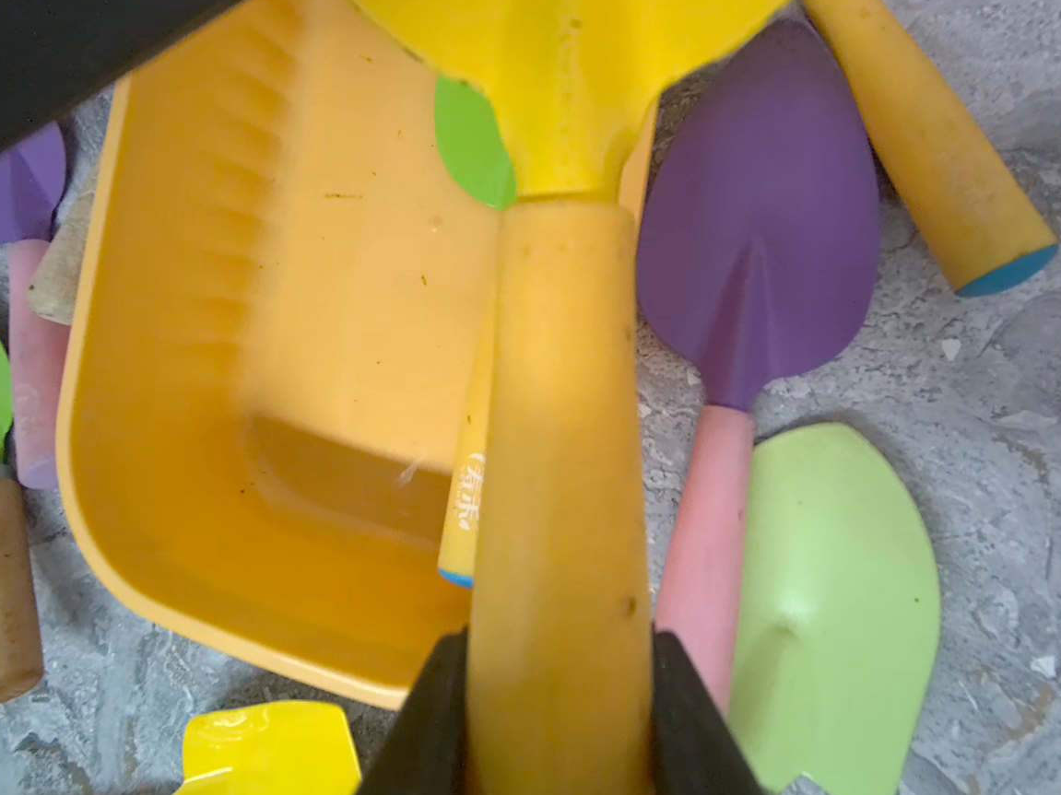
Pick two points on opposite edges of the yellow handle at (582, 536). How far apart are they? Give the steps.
Physical span ≈ 2.0 cm
Endpoints: (479, 536), (644, 536)
Apparent span = 644 − 479 = 165 px
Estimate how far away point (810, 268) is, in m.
0.20
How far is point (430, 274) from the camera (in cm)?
23.0
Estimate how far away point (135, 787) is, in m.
0.25
